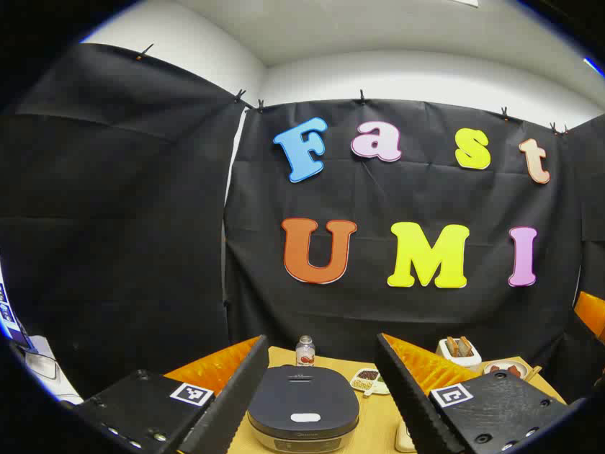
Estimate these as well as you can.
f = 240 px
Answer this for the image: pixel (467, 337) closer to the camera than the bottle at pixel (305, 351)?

No.

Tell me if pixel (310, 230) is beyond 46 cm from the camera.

Yes.

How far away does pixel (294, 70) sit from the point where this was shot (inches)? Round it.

~50 in.

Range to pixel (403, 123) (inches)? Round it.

~37 in.

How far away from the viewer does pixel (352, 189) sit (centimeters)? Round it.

~97 cm.

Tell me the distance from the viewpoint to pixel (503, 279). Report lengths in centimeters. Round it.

~69 cm.

